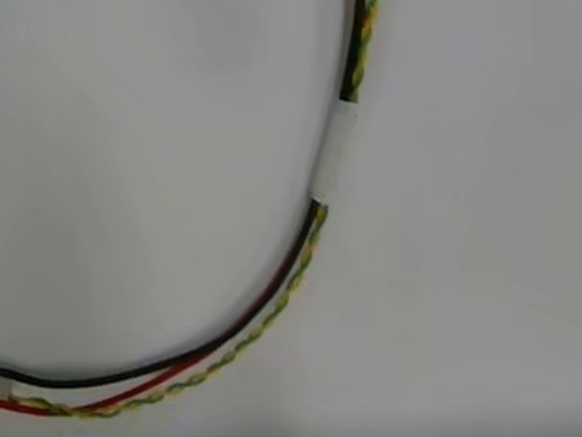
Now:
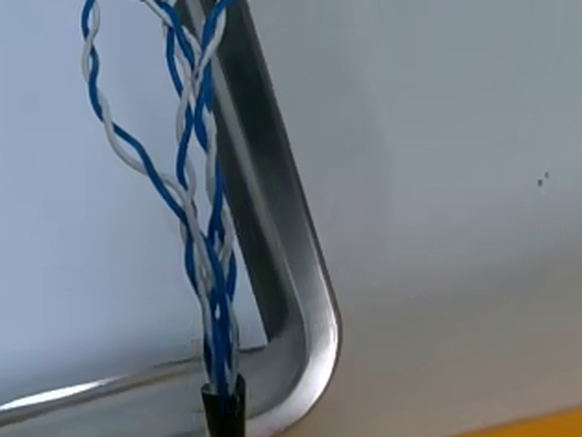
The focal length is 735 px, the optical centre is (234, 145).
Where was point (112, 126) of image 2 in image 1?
out of view
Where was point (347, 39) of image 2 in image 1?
out of view
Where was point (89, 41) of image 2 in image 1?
out of view
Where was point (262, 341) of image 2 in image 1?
out of view
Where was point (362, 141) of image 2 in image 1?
out of view
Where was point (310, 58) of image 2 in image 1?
out of view
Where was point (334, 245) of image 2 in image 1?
out of view
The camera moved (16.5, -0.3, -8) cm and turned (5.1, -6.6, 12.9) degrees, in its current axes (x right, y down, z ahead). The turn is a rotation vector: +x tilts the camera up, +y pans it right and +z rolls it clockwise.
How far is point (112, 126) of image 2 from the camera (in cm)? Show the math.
Same point in image 1: out of view, so can't triangulate
Depth ~ 23.2 cm
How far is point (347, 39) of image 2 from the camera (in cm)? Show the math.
Same point in image 1: out of view, so can't triangulate
Depth ~ 23.0 cm
